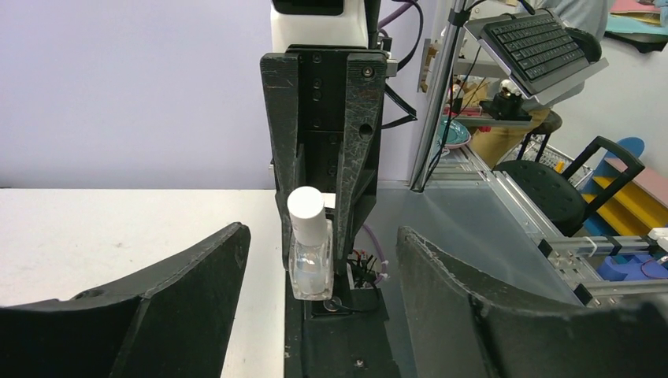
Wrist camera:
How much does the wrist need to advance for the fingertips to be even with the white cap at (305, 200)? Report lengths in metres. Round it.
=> Around 0.01 m forward.
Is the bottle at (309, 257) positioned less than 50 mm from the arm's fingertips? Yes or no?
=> Yes.
